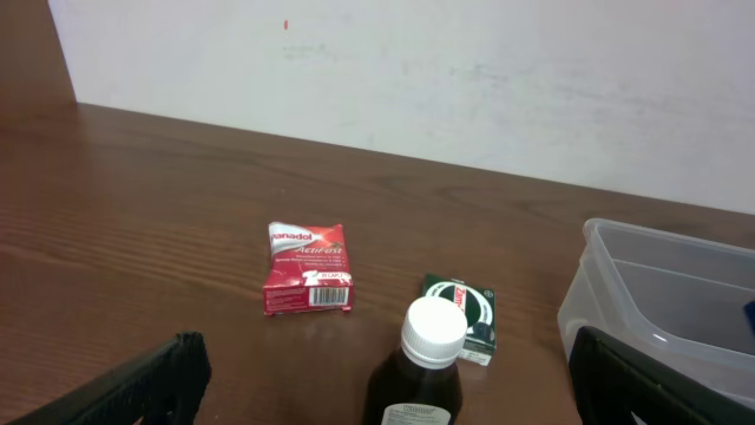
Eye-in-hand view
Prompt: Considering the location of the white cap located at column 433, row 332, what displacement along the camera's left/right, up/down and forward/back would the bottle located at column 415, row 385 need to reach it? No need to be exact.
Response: 7 mm to the right, 29 mm up, 11 mm back.

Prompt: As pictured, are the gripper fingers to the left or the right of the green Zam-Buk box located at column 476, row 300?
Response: Left.

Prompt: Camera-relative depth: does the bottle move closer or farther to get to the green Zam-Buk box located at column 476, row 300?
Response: Farther.

